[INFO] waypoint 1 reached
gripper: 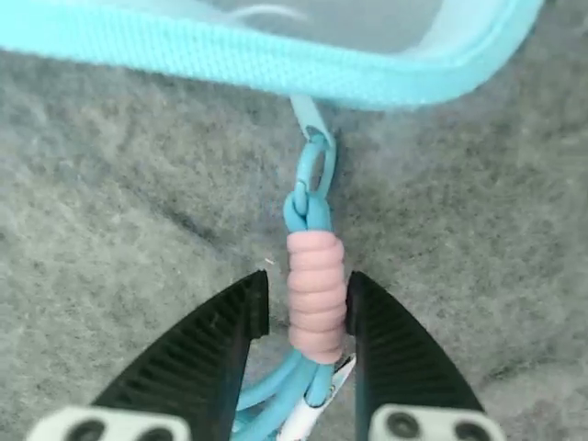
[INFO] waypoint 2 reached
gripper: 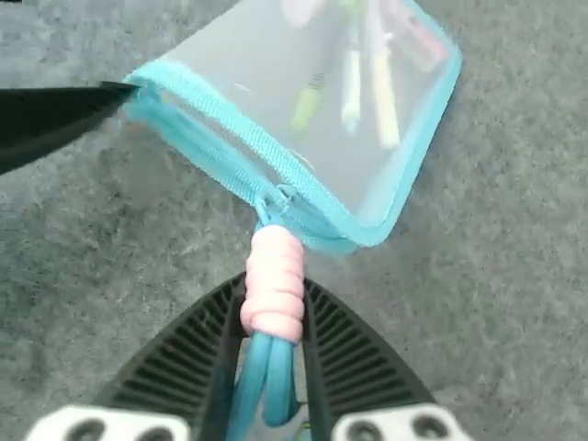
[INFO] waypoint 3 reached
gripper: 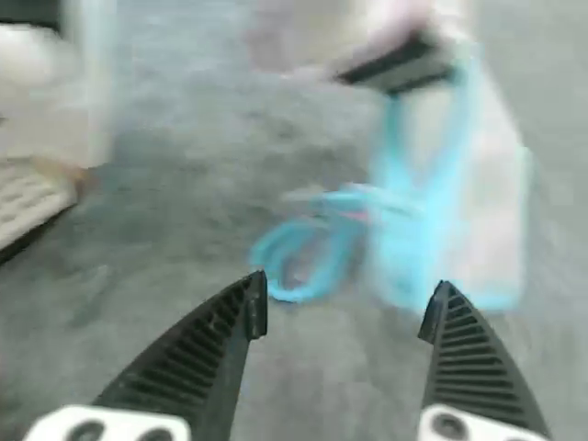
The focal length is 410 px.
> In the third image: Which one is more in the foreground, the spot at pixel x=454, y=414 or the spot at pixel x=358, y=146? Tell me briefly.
The spot at pixel x=454, y=414, I think.
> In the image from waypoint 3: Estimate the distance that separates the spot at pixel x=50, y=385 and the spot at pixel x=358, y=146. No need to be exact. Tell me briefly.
roughly 0.23 m
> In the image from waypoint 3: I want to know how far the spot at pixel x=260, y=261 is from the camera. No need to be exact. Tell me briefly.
Estimated at 0.25 m.
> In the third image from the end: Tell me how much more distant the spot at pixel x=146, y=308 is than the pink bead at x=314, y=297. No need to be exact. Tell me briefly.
0.03 m.
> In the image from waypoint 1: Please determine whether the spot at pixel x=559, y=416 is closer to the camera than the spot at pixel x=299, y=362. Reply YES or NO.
NO.
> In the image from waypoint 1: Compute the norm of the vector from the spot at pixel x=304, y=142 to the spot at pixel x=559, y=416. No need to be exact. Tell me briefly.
The distance is about 0.14 m.
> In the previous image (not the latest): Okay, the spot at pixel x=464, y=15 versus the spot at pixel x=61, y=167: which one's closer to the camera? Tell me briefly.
Looks like the spot at pixel x=61, y=167.
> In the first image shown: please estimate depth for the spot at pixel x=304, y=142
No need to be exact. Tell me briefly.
0.12 m, roughly.
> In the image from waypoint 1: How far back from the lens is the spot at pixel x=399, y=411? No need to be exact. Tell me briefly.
Around 0.08 m.
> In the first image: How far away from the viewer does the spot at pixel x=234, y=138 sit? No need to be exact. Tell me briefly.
About 0.12 m from the camera.
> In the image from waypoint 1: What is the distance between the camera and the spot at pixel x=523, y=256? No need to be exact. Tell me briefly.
The spot at pixel x=523, y=256 sits about 0.13 m away.
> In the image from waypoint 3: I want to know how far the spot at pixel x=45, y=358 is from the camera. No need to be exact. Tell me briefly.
I'd estimate 0.21 m.
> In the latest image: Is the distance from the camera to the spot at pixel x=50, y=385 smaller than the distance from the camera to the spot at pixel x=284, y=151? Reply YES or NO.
YES.
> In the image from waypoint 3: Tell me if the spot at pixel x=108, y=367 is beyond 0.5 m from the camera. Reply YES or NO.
NO.
